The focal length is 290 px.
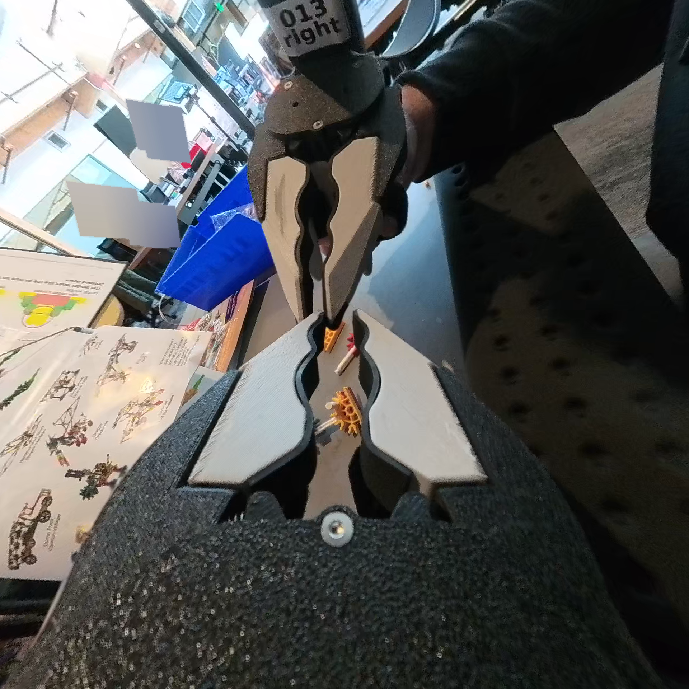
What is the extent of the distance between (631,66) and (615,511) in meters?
0.307

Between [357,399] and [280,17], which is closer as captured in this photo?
[280,17]

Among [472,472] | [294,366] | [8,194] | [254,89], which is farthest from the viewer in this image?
[8,194]

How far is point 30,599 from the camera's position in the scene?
0.947 meters

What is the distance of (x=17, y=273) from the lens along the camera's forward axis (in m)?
0.336

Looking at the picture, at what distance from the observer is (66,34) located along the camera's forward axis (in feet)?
13.986

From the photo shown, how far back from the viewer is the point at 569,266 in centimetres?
17.1

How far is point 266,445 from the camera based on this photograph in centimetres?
7.0

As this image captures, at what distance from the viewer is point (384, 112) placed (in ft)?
0.505

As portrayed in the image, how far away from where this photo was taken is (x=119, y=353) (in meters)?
0.248

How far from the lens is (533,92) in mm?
222

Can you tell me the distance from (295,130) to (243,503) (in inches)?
7.25

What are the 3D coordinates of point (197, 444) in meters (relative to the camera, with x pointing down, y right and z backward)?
(0.024, -0.036, -0.071)

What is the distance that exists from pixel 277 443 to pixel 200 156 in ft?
10.075

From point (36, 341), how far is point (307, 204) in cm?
31.4

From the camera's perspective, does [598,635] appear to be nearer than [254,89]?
Yes

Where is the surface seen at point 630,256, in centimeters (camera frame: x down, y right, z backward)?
(-4.7, 15.4, -15.5)

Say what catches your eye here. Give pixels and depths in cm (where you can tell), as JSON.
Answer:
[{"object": "instruction sheet", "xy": [93, 391], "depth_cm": 23.0}, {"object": "yellow fan-shaped connector", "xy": [332, 338]}, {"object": "round yellow connector", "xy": [348, 410], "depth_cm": 23.9}, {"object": "blue bin", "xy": [220, 265], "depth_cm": 50.7}, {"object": "grey desk", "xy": [406, 283], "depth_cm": 28.2}, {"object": "white rod", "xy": [343, 363], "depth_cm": 27.7}]
